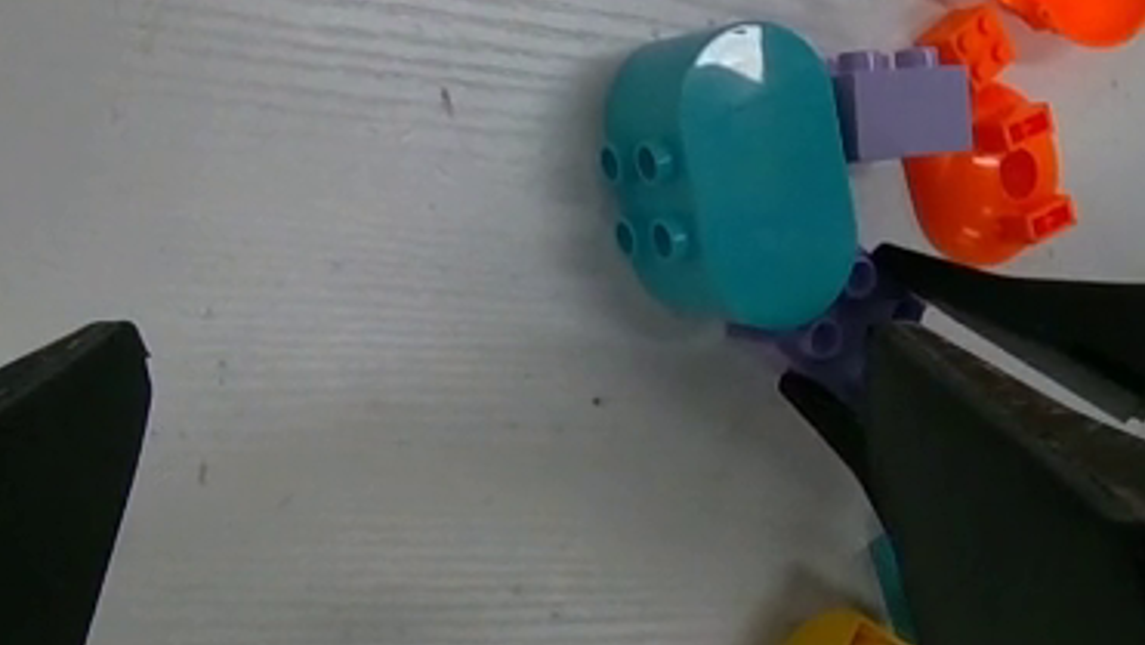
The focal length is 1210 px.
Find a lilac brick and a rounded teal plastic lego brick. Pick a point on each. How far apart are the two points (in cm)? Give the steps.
Lilac brick: pixel (899, 100), depth ≈ 25.9 cm
Rounded teal plastic lego brick: pixel (723, 162), depth ≈ 23.9 cm
Difference in the image plane ≈ 4.3 cm
Depth difference = 25.9 − 23.9 = 2.0 cm
Distance = √(difference in the image plane² + depth difference²) = √(4.3² + 2.0²) = 4.7 cm
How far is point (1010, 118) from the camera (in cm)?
28.9
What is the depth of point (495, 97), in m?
0.253
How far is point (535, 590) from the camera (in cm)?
25.9
